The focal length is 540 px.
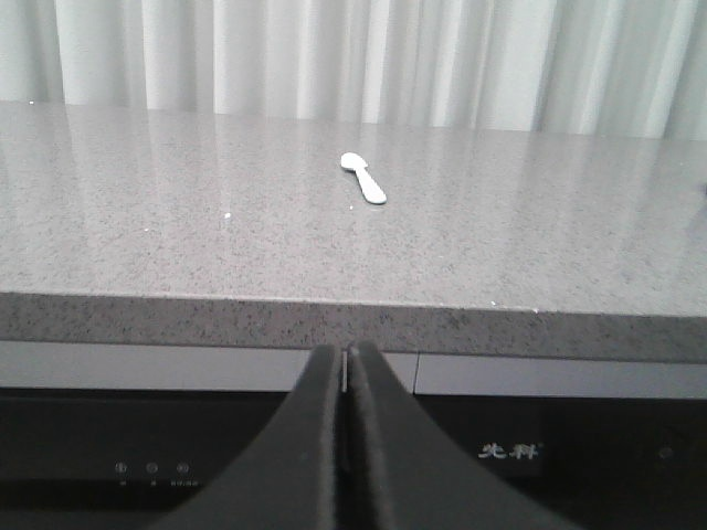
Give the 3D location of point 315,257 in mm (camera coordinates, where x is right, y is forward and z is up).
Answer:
(-21, 438, -13)

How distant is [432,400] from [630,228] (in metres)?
0.294

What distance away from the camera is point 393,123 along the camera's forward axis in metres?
0.997

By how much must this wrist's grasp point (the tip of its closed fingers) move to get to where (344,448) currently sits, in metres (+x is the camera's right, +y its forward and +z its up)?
(0.000, -0.022, -0.007)

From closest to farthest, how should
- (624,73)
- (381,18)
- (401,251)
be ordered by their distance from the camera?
(401,251) → (381,18) → (624,73)

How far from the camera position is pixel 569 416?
1.353 feet

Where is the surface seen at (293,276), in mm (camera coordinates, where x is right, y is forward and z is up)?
(-36, 407, -26)

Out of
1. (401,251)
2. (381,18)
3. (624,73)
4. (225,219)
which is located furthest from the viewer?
(624,73)

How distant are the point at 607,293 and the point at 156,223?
37.3 centimetres

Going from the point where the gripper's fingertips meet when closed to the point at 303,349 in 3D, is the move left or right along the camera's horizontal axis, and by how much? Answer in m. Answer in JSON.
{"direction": "left", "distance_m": 0.028}

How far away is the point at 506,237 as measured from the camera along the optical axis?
19.85 inches

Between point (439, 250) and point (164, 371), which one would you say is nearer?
point (164, 371)

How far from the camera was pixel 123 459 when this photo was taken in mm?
432

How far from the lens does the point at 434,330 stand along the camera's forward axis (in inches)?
15.32

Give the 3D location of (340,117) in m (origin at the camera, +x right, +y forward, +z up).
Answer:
(-0.002, 1.004, 0.228)

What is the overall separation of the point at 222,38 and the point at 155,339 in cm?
66.2

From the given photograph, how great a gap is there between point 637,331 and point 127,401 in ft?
1.231

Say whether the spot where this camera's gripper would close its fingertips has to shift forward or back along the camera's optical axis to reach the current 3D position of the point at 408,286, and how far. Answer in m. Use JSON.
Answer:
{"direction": "forward", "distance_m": 0.284}

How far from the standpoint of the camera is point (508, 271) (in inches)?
17.28

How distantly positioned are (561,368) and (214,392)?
0.851ft

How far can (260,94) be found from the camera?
38.82 inches

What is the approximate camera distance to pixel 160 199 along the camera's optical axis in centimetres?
53.8

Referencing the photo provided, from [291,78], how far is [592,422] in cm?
73.6

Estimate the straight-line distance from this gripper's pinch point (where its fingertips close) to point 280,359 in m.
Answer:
0.289

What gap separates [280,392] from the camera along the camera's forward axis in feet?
1.359

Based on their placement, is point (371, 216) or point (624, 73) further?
point (624, 73)

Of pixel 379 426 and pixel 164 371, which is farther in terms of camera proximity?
pixel 164 371
